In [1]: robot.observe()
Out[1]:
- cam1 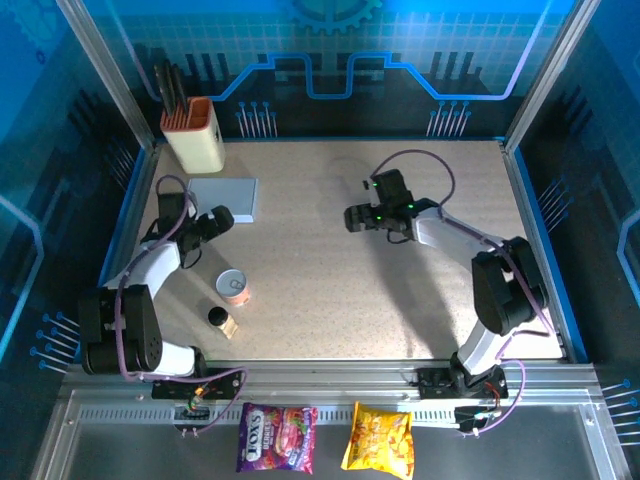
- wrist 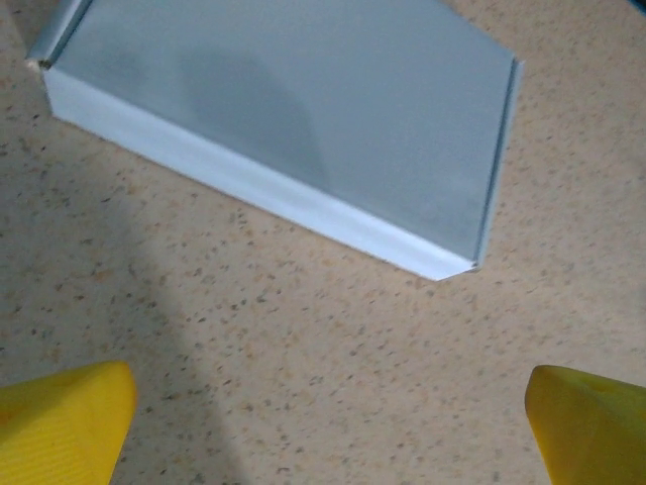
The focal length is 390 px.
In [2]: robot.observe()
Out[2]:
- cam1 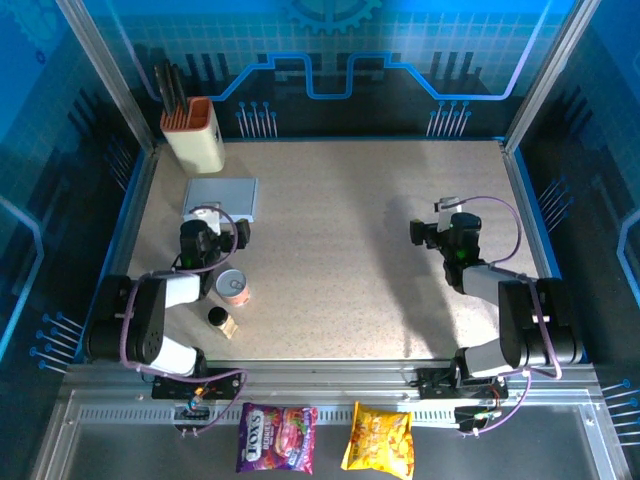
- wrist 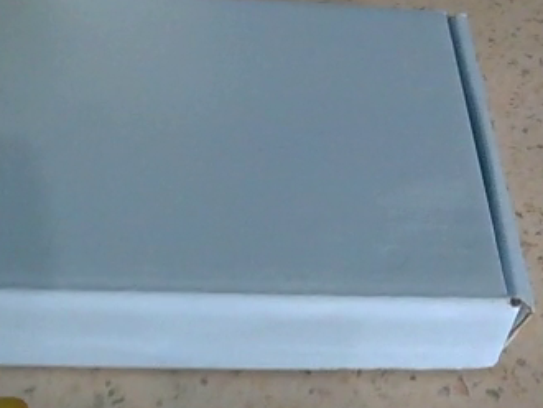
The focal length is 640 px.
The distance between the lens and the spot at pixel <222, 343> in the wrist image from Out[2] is 0.181 metres.
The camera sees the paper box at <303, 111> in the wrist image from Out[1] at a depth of 0.168 metres.
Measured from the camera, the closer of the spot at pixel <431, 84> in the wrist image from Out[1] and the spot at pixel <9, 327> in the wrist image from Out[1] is the spot at pixel <9, 327> in the wrist image from Out[1].
